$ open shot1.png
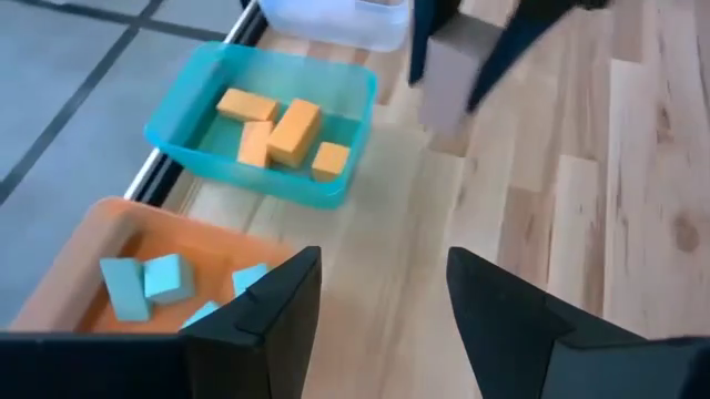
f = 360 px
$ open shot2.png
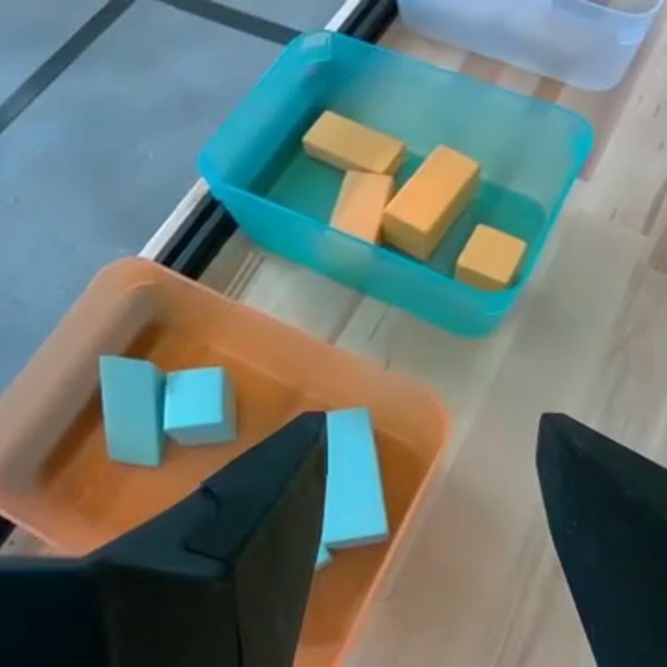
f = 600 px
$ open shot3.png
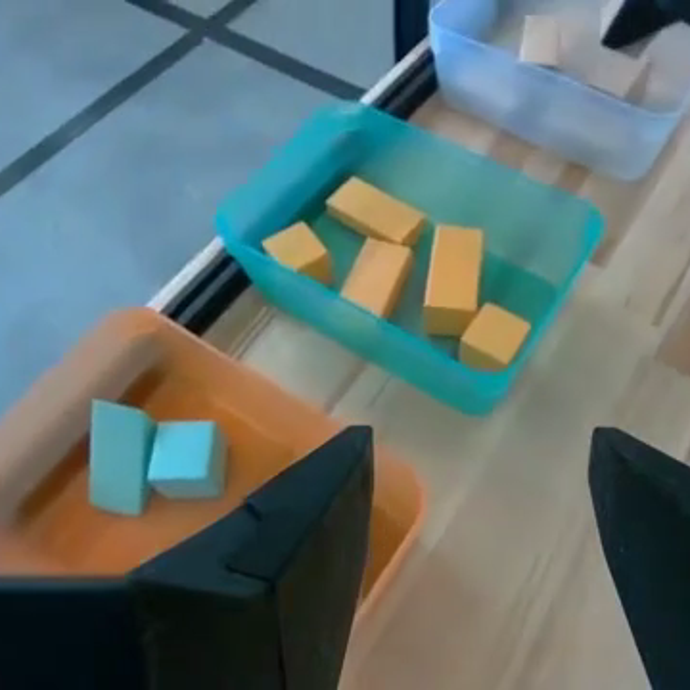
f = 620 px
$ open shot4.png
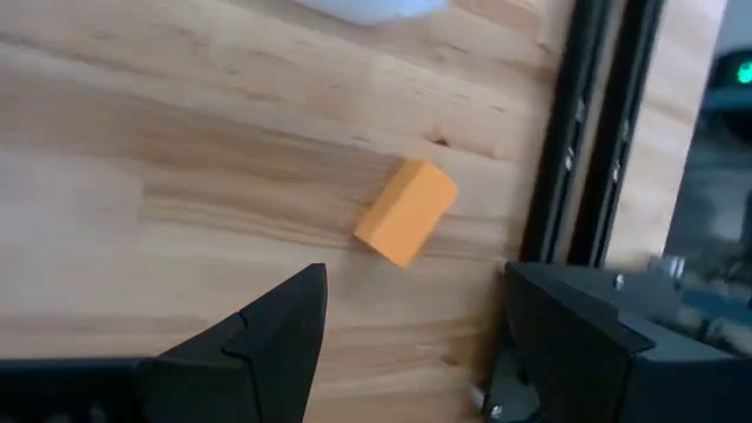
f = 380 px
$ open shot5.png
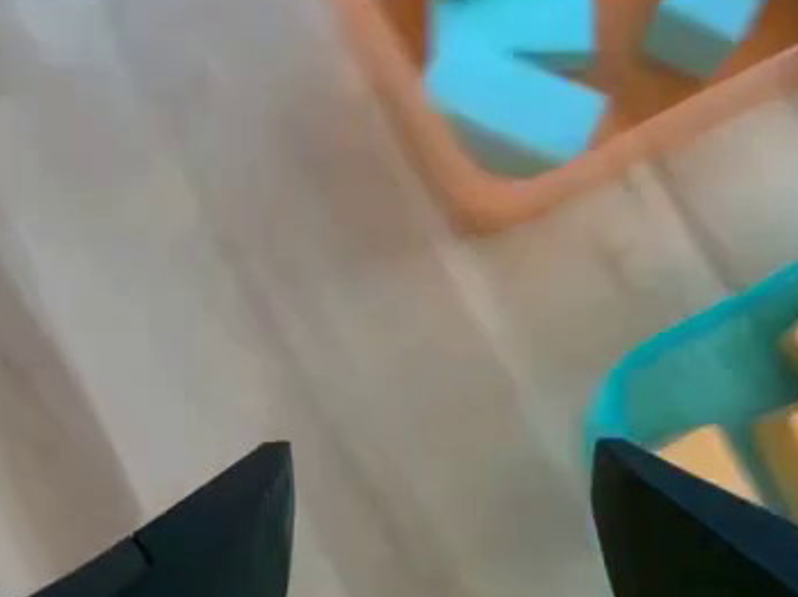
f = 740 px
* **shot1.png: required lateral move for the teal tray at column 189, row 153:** left
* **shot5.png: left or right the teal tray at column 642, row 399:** right
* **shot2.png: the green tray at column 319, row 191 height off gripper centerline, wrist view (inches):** 0.5 up
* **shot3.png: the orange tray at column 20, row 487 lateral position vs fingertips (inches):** 8.4 to the left
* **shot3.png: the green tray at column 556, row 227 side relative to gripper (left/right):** right
